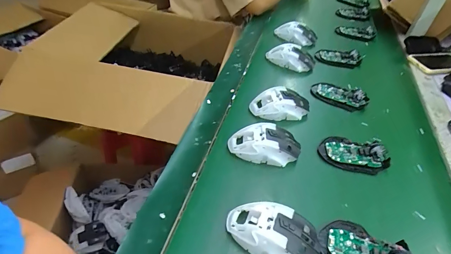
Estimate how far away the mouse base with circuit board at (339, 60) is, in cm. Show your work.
Endpoints: (314, 56), (365, 56)
Real size ≈ 13.2 cm
Apparent size = 365 - 314 = 51 px
Focal length ≈ 290 px
Depth = focal length × real size / apparent size = 290 × 13.2 / 51 = 75.1 cm
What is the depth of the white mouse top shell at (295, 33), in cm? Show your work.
Endpoints: (276, 28), (316, 41)
Real size ≈ 11.7 cm
Apparent size = √((316 - 276)² + (41 - 28)²) = 42 px
Depth = focal length × real size / apparent size = 290 × 11.7 / 42 = 80.8 cm
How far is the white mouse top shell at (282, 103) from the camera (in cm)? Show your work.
Endpoints: (249, 104), (309, 104)
Real size ≈ 11.8 cm
Apparent size = 309 - 249 = 60 px
Depth = focal length × real size / apparent size = 290 × 11.8 / 60 = 57.0 cm
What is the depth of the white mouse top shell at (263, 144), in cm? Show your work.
Endpoints: (227, 140), (300, 151)
Real size ≈ 12.2 cm
Apparent size = √((300 - 227)² + (151 - 140)²) = 74 px
Depth = focal length × real size / apparent size = 290 × 12.2 / 74 = 47.8 cm
